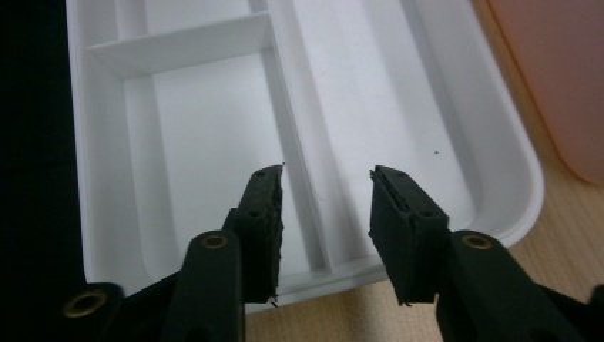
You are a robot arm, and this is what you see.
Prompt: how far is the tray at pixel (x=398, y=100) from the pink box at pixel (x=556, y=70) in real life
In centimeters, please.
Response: 6.7 centimeters

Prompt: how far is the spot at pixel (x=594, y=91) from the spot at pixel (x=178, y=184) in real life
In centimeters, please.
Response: 17.6 centimeters

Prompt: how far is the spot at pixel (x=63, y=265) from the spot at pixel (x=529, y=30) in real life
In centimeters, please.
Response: 23.5 centimeters

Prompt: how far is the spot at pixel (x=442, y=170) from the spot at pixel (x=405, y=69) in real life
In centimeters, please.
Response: 5.2 centimeters

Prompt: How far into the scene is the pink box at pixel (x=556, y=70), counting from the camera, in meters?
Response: 0.133 meters

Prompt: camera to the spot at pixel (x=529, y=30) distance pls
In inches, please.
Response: 5.6 inches

